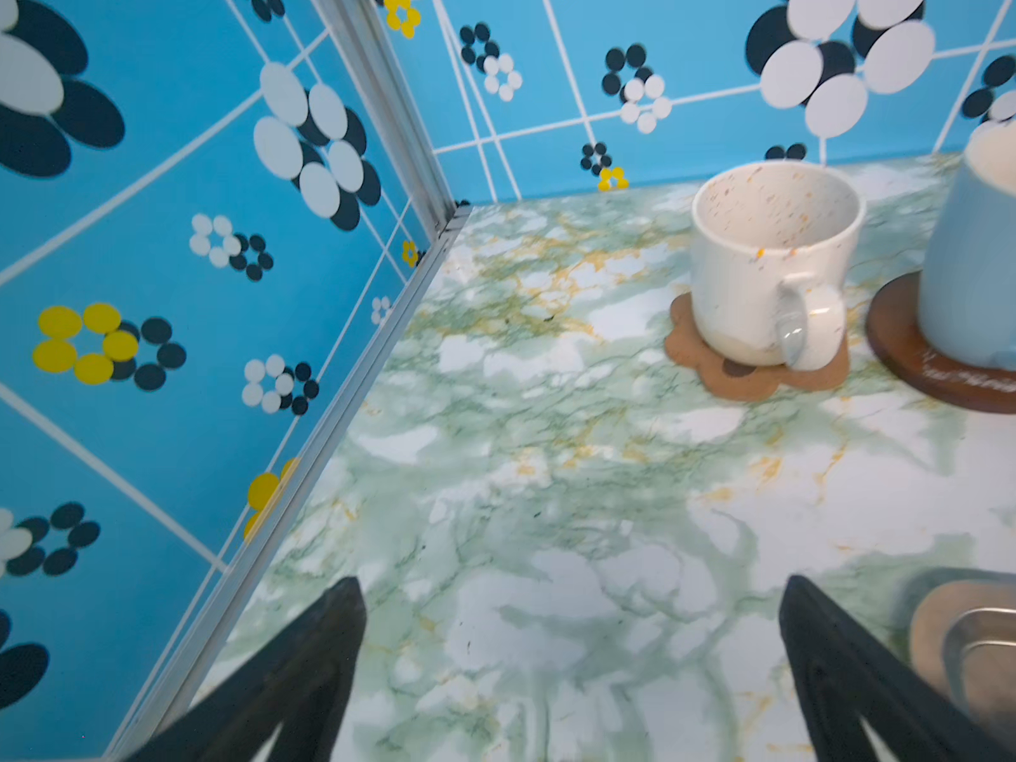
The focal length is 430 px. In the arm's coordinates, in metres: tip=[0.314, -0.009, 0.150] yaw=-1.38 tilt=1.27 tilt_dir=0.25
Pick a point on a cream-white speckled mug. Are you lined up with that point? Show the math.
Cream-white speckled mug: pixel (777, 215)
Going straight down, the gripper lands at: (628, 713)
Offset right in the picture ≈ 0.133 m
Offset up in the picture ≈ 0.231 m
Picture right, in the arm's axes = (cos(yaw), sin(yaw)) = (cos(-1.38), sin(-1.38)) = (0.190, -0.982)
Picture up, in the arm's axes = (-sin(yaw), cos(yaw)) = (0.982, 0.190)
Move = offset right × picture right + offset up × picture up = 0.133 × (0.190, -0.982) + 0.231 × (0.982, 0.190) = (0.252, -0.087) m
New position = tip + move = (0.314, -0.009) + (0.252, -0.087) = (0.566, -0.096) m
Length of the move = √(0.252² + (-0.087)²) = 0.267 m
Lined up (within 0.02 m)? 0.267 ≥ 0.02, so no
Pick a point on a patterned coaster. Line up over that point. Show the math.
Patterned coaster: pixel (739, 382)
Going straight down, the gripper lands at: (628, 713)
Offset right in the picture ≈ 0.094 m
Offset up in the picture ≈ 0.159 m
Picture right, in the arm's axes = (cos(yaw), sin(yaw)) = (cos(-1.38), sin(-1.38)) = (0.190, -0.982)
Picture up, in the arm's axes = (-sin(yaw), cos(yaw)) = (0.982, 0.190)
Move = offset right × picture right + offset up × picture up = 0.094 × (0.190, -0.982) + 0.159 × (0.982, 0.190) = (0.174, -0.062) m
New position = tip + move = (0.314, -0.009) + (0.174, -0.062) = (0.488, -0.071) m
Length of the move = √(0.174² + (-0.062)²) = 0.185 m
Lined up before the move (within 0.02 m)? 0.185 ≥ 0.02, so no
